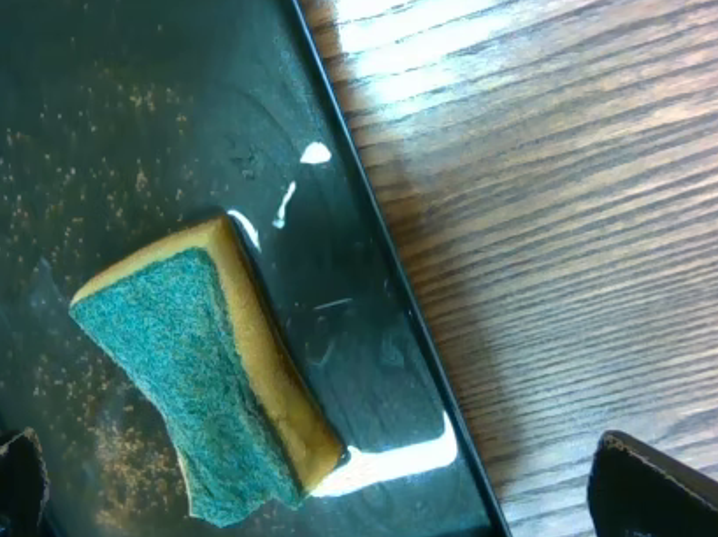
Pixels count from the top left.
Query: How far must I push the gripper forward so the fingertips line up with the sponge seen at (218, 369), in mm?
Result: 74
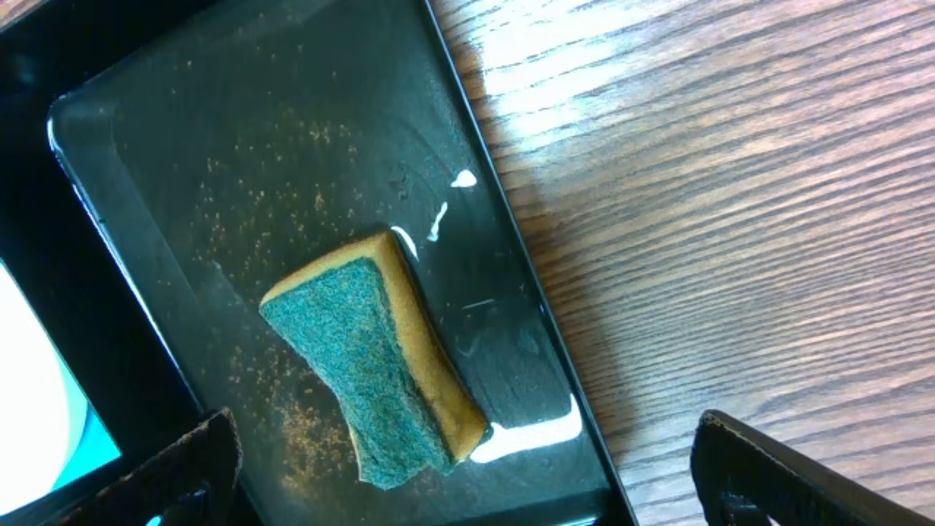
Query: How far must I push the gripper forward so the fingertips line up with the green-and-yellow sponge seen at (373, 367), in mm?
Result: 72
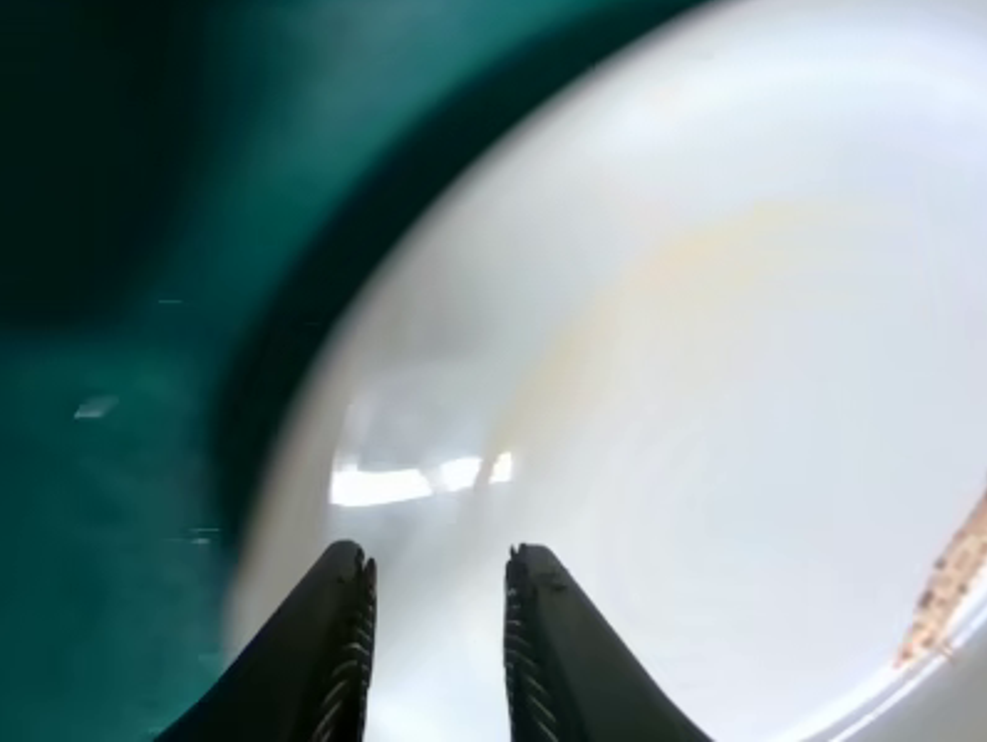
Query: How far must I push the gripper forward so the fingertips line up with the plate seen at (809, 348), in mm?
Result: 51
